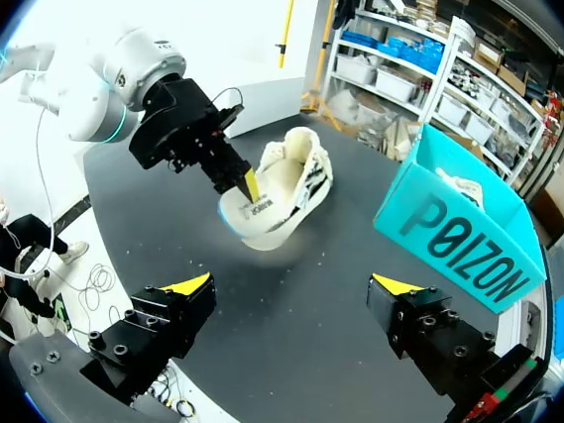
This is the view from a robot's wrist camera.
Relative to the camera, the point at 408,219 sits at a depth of 12.0 in.
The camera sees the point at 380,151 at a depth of 63.8 in.
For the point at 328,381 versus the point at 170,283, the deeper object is the point at 170,283.
